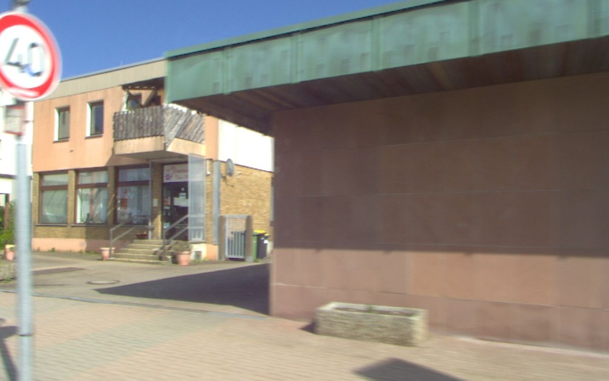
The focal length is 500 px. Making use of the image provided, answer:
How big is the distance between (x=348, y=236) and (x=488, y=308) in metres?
1.83

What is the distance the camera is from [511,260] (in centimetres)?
600

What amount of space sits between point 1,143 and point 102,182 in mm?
10728

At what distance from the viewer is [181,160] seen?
18.4m

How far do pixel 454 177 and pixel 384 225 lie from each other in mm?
993

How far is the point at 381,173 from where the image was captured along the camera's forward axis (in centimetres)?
665

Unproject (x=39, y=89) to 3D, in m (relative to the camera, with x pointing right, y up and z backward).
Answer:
(-1.98, 0.73, -3.51)

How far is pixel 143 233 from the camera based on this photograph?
1922 cm

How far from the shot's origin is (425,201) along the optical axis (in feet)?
21.0

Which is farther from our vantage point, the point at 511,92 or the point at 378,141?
the point at 378,141

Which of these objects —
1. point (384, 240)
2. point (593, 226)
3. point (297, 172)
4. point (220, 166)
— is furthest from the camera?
point (220, 166)

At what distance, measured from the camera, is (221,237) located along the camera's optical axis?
58.4ft

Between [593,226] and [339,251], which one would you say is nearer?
[593,226]

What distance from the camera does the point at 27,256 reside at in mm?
17914

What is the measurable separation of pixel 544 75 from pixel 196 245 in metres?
13.6

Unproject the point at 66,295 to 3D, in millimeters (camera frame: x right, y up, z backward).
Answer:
(-4578, -1938, -8990)

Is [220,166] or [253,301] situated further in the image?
[220,166]

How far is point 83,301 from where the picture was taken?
8350 millimetres

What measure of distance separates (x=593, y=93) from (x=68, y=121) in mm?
23494

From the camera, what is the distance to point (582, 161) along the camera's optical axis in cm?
581

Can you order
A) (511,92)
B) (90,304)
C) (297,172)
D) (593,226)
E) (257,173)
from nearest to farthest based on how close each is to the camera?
(593,226) → (511,92) → (297,172) → (90,304) → (257,173)

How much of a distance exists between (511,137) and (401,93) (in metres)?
1.34

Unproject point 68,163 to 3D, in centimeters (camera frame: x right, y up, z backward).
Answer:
(-1057, 118, -2116)
